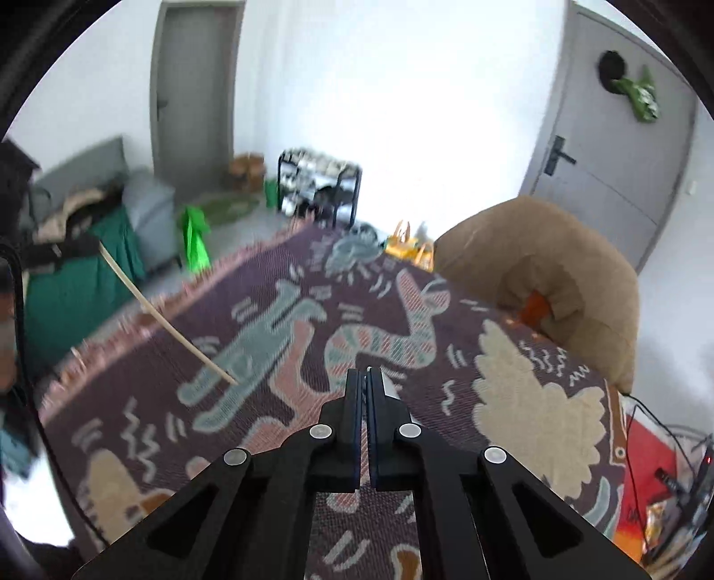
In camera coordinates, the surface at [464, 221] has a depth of 596 millimeters.
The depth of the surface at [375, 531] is 178 millimeters.
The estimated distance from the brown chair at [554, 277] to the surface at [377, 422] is 588 millimeters.
